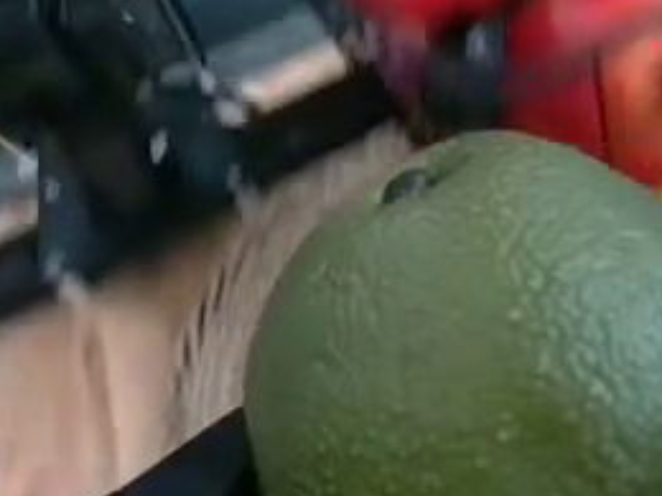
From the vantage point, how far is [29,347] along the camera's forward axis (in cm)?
45.9

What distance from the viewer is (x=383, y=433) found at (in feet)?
0.23

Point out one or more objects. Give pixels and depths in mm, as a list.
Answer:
- avocado (548, 456): 65 mm

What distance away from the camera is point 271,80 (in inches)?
24.10

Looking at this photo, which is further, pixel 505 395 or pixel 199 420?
pixel 199 420

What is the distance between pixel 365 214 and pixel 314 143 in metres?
0.42

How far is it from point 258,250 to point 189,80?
0.456ft

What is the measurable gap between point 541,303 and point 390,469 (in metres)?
0.02

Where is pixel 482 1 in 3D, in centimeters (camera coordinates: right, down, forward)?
(5.4, -8.6, 28.6)

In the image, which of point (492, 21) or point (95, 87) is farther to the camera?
point (95, 87)

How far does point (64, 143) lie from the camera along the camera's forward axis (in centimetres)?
47.0

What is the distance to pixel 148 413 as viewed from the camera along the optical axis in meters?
0.37

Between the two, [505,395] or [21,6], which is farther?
[21,6]

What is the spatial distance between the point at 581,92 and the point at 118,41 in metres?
0.30

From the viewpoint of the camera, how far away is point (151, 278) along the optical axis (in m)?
0.46

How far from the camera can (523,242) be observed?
2.92 inches

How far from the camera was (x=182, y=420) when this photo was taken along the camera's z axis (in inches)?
13.77

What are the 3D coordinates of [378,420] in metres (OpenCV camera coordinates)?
(0.004, 0.015, 0.071)
